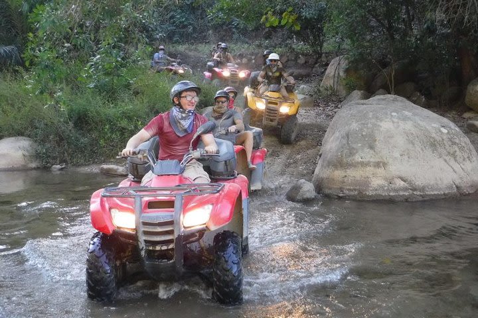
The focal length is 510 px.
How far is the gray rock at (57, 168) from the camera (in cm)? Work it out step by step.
Endpoints: (50, 168), (66, 166)
True span ≈ 32.5 cm
Span in the image = √((66 - 50)² + (168 - 166)²) = 16 px
Depth = focal length · true span / span in the image = 510 · 32.5 / 16 = 1035.9 cm
